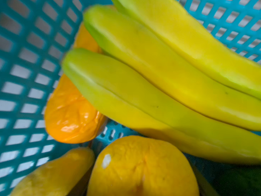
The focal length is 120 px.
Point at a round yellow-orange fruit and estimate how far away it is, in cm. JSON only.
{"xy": [140, 167], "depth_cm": 6.2}
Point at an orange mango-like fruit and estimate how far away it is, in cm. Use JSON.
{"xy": [71, 112], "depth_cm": 8.6}
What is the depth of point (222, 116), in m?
0.096
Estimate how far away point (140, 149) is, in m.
0.068
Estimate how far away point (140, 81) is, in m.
0.076
